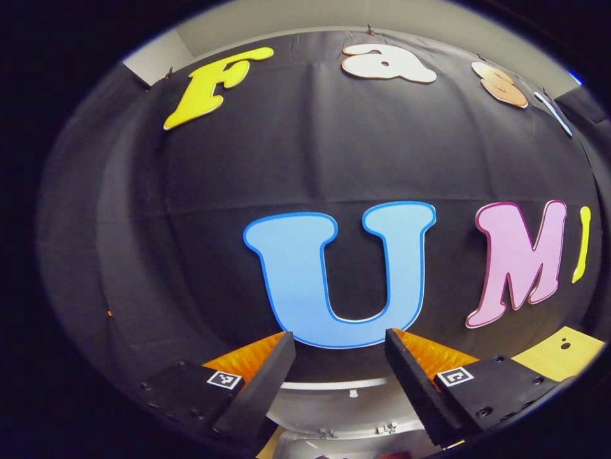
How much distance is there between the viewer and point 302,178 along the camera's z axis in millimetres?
339

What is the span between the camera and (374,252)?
1.038ft

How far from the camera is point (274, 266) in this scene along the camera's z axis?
1.131 ft

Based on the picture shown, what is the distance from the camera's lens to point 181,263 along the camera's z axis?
395mm

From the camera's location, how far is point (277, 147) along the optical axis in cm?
35.0

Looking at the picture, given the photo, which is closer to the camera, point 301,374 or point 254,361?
point 254,361

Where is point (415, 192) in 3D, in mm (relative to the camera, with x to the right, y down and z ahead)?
(184, -72, 302)

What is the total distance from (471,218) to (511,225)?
10.8 centimetres

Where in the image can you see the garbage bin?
(339, 408)

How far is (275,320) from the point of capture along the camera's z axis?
35.8cm

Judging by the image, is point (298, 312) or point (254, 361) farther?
point (298, 312)

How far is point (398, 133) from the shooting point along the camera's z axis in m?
0.310

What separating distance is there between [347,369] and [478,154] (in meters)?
0.600

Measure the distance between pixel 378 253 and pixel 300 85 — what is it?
436 mm

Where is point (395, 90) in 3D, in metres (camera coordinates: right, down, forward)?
(0.175, -0.344, 0.310)

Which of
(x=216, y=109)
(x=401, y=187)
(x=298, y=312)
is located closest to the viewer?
(x=401, y=187)

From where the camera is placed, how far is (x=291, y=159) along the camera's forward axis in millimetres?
344

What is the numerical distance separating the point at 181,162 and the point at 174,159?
0.036 metres
